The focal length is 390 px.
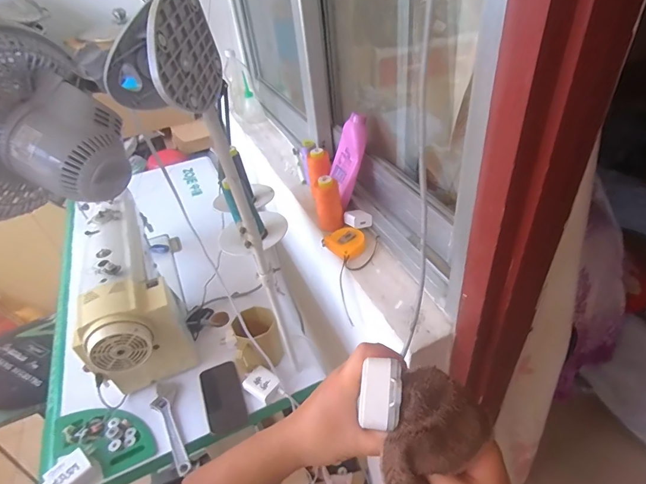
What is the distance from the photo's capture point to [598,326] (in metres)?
1.033

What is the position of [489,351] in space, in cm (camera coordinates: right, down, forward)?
(24.4, 16.1, 55.1)

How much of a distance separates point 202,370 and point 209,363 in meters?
0.019

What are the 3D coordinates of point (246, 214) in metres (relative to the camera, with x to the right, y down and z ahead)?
(-0.108, -0.038, 0.585)

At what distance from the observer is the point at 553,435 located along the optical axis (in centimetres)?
131.1

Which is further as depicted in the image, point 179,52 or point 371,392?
point 179,52

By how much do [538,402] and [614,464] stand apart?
2.103 feet

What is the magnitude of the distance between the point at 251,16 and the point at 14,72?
37.89 inches

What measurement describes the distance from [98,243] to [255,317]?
372 millimetres

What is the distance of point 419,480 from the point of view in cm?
26.4

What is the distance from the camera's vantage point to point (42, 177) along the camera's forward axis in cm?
46.4

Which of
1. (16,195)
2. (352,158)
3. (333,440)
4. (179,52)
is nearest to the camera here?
(333,440)

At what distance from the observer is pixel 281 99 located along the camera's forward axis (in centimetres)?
114.9

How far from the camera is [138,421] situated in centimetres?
74.9

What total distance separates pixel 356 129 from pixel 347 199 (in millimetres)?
138

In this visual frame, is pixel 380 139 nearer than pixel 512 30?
No

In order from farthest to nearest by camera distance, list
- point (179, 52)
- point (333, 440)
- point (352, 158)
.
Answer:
point (352, 158), point (179, 52), point (333, 440)

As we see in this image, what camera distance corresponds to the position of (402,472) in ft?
0.857

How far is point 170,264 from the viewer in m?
1.155

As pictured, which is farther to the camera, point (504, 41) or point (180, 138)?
point (180, 138)

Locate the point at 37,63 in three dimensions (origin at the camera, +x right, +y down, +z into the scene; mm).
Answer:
(-293, -183, 445)

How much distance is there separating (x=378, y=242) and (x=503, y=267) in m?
0.314

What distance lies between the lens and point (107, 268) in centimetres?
77.0
